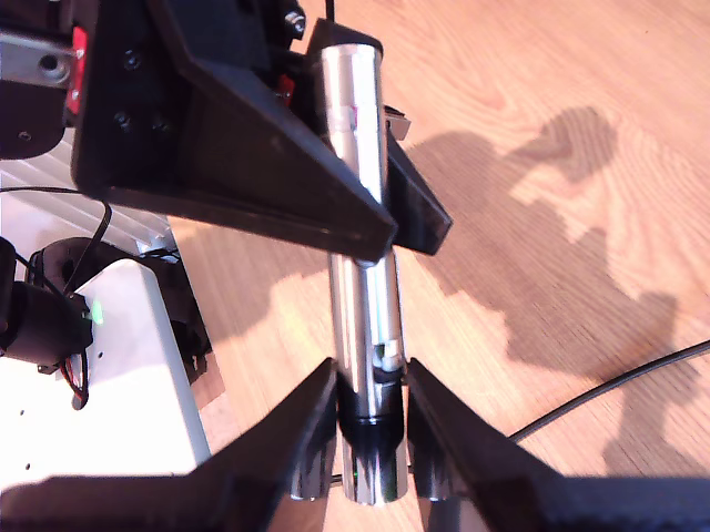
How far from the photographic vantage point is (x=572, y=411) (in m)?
0.277

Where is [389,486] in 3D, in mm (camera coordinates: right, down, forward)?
(7, 52, 120)

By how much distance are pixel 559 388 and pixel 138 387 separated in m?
0.320

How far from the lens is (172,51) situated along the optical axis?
4.58 inches

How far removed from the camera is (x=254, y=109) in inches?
4.52

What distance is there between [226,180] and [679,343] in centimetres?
25.2

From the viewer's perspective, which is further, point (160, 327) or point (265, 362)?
point (160, 327)

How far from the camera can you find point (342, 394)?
4.91 inches

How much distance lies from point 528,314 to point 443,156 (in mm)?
133

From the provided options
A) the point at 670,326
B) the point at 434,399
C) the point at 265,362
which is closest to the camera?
the point at 434,399

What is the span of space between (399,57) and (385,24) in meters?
0.042

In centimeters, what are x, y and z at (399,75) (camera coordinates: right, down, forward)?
(3.1, -15.5, 41.2)

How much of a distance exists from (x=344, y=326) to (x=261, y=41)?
90mm

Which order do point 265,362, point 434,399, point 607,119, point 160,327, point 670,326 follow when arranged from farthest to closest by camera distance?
1. point 160,327
2. point 265,362
3. point 607,119
4. point 670,326
5. point 434,399

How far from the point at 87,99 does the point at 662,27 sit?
0.359m

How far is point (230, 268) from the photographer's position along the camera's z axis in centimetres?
41.5

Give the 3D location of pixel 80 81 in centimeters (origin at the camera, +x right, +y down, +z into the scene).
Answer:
(-6.9, -4.5, 12.4)

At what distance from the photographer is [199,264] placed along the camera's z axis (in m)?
0.431

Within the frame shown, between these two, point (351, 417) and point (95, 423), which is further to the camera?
point (95, 423)

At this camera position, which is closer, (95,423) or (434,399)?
(434,399)

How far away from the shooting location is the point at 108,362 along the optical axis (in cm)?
43.3

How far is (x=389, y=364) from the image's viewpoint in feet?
0.405

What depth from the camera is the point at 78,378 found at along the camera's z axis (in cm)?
43.5
